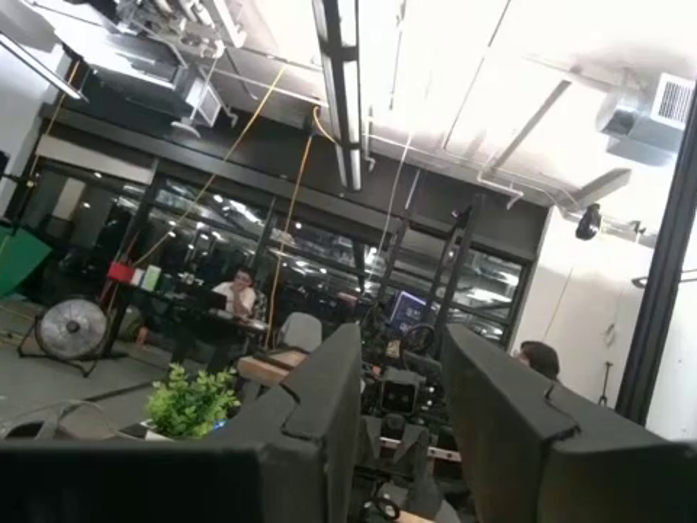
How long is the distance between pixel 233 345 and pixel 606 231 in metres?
3.568

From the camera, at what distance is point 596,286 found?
410.9 centimetres

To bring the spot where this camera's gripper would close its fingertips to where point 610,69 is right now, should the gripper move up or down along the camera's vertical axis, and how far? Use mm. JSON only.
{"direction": "up", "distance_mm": 1100}

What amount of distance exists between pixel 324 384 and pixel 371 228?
4517mm

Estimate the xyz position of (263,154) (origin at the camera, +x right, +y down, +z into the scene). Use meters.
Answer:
(-0.846, -1.067, 4.735)

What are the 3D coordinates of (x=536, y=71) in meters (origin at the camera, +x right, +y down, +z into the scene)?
(1.128, -1.136, 2.782)

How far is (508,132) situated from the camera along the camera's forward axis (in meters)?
3.473

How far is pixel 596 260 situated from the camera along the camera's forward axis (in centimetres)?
414.7

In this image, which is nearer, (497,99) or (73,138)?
(497,99)

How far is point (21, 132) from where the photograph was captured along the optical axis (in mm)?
4466

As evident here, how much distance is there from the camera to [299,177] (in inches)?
182.93

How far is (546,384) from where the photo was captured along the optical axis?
7.4 cm

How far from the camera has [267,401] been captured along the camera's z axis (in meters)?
0.069

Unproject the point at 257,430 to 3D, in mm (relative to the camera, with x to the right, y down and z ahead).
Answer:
(-12, 22, 60)

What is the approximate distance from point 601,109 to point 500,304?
2.151 meters

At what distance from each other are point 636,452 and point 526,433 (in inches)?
0.84

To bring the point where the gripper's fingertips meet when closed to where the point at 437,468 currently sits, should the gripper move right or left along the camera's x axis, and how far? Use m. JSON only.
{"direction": "right", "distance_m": 0.103}

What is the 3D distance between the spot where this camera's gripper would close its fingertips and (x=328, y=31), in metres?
2.431

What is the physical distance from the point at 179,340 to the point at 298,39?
9.290 feet

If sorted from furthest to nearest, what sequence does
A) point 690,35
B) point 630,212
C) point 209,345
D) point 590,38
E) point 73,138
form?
point 73,138 > point 209,345 > point 630,212 > point 590,38 > point 690,35

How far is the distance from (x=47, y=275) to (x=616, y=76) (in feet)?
16.328

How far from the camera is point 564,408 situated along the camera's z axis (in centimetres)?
6.5

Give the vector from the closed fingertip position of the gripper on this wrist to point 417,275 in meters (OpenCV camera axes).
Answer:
(0.631, 0.108, 4.265)

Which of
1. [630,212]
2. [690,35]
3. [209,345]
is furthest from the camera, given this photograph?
[209,345]

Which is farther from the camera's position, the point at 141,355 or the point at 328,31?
the point at 141,355

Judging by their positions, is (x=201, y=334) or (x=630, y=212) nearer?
(x=630, y=212)

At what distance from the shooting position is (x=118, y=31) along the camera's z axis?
3.747 meters
